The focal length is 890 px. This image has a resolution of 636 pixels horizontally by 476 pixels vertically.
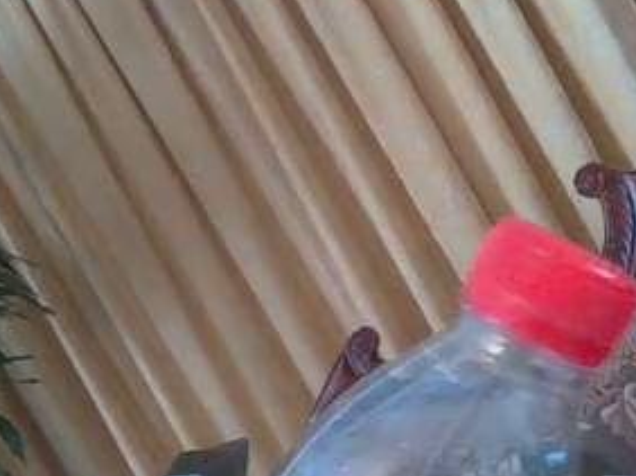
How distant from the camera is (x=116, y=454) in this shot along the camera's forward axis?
8.719ft

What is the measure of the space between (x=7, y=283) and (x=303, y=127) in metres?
0.831

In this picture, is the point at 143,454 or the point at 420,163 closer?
the point at 420,163

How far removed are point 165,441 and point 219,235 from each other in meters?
0.640

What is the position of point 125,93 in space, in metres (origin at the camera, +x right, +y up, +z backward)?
(-0.528, 0.396, -2.459)

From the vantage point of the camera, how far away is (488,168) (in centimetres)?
217.4

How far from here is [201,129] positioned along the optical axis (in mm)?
2407

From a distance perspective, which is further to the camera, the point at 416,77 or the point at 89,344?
the point at 89,344

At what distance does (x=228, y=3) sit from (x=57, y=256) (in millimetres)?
900

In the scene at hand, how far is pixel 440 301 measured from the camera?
7.401 ft

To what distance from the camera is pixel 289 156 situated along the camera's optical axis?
2.331 m

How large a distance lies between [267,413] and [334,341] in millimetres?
318

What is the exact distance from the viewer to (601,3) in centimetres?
197.3

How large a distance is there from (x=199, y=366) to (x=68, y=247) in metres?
0.519

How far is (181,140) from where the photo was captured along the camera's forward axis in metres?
2.429

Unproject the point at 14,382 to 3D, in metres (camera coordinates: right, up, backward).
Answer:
(-0.929, -0.445, -2.720)

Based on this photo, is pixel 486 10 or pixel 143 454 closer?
pixel 486 10

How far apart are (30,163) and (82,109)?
0.240 m

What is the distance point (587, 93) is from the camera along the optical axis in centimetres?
203.2

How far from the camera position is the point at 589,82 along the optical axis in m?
2.021

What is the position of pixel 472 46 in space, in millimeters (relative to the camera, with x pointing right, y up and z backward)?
(371, 459, -2121)
